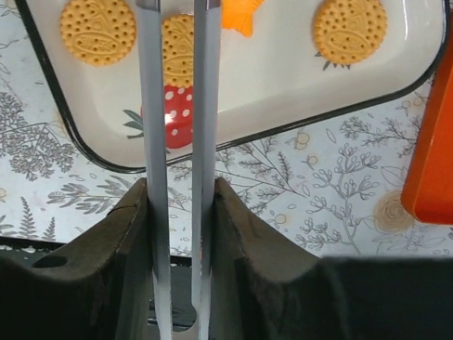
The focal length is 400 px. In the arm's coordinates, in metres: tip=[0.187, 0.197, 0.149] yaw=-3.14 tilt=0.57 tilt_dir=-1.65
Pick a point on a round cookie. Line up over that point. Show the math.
Round cookie: at (177, 49)
Where the gripper would land: (175, 102)
Offset right in the image ≈ 0.002 m
Offset up in the image ≈ 0.038 m
Image right, in the arm's axes = (cos(yaw), sin(yaw)) = (cos(-3.14), sin(-3.14)) = (-1.000, -0.002)
Image up, in the arm's axes = (-sin(yaw), cos(yaw)) = (0.002, -1.000)
Move = offset right × image right + offset up × image up = 0.002 × (-1.000, -0.002) + 0.038 × (0.002, -1.000) = (-0.002, -0.038) m
Target = tip + move = (0.187, 0.197) + (-0.002, -0.038) = (0.185, 0.159) m
Length of the move = √((-0.002)² + (-0.038)²) = 0.038 m
Lined up before moving (within 0.02 m)? 0.038 ≥ 0.02, so no
